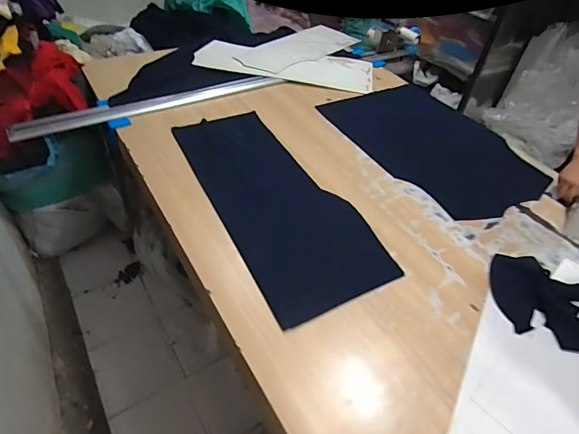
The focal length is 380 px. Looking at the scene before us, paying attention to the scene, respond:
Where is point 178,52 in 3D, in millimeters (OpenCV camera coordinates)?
(-491, -730, 1704)

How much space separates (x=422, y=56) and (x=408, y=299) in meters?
2.127

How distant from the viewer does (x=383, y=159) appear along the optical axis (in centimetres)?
128.2

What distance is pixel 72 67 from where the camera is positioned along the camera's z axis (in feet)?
4.884

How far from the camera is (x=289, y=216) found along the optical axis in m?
1.047

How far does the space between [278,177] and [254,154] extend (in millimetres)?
129

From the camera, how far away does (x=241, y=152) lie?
121.1 cm

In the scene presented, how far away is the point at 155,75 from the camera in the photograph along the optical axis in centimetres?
152.5

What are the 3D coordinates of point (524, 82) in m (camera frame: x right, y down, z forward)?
(1.353, -0.772, 2.191)

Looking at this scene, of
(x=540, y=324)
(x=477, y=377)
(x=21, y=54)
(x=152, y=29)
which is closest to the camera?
(x=477, y=377)

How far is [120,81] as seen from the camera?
1.486m

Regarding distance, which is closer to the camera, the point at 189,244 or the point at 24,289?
the point at 189,244

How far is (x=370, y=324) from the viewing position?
0.828 metres

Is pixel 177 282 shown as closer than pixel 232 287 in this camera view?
No

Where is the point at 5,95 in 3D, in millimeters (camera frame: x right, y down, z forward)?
(-1051, -449, 1428)

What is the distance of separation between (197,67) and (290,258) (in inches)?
41.13

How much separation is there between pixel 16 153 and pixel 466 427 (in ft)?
5.496

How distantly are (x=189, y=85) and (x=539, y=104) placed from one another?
1879mm

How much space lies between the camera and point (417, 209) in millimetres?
1086

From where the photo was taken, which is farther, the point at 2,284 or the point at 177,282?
the point at 177,282

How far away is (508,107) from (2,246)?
2563 millimetres

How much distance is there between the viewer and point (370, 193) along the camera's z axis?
1114 mm

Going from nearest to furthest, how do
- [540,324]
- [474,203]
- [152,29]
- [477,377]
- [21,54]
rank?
[477,377]
[540,324]
[474,203]
[21,54]
[152,29]
